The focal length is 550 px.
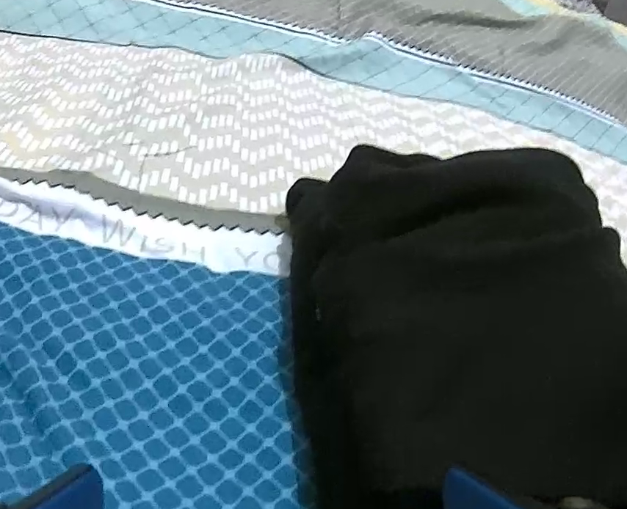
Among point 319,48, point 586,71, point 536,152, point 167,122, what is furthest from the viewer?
point 586,71

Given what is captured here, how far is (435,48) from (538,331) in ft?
1.673

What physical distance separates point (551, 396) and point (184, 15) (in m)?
0.535

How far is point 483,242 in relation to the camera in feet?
0.835

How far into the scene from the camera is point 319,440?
0.217m

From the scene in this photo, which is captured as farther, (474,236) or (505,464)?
(474,236)

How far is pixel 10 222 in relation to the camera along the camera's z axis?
284 millimetres

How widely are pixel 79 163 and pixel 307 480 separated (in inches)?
9.72

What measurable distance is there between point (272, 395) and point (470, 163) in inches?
6.19

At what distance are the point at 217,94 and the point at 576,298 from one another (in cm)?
34.4

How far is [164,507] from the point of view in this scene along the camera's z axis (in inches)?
7.56

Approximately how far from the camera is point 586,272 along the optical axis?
25.7cm

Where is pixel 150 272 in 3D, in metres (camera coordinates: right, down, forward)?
(-0.088, 0.008, 0.290)

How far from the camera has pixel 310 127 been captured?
1.539 ft

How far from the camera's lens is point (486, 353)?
8.52 inches

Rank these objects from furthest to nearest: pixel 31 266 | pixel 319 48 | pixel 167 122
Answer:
pixel 319 48 > pixel 167 122 > pixel 31 266

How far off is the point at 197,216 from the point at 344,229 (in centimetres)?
12.1

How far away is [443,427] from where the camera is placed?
193mm

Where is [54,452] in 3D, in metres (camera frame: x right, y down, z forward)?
(-0.104, 0.076, 0.193)

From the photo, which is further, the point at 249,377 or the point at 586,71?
the point at 586,71

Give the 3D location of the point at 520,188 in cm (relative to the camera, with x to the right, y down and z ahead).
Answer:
(11.0, -3.8, 27.9)

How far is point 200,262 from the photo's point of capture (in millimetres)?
307

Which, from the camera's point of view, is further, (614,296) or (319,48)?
(319,48)
